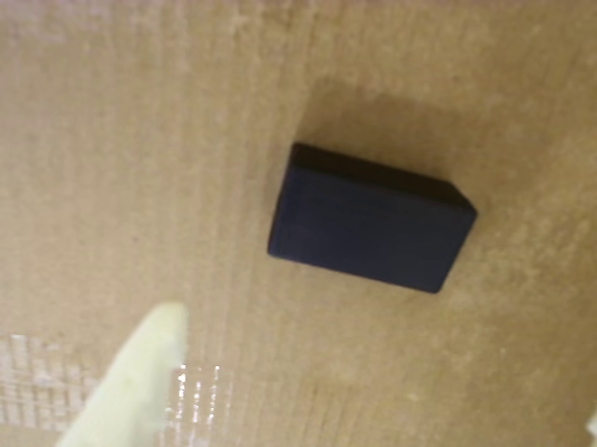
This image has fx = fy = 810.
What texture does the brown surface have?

Faint corrugated ridges

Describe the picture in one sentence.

A dark rectangular block lies on a brown cardboard surface, with a pale gripper finger at the lower left.

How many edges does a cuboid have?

A cuboid has twelve edges.

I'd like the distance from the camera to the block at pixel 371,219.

0.137 m.

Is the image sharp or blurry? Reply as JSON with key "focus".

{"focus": "blurry"}

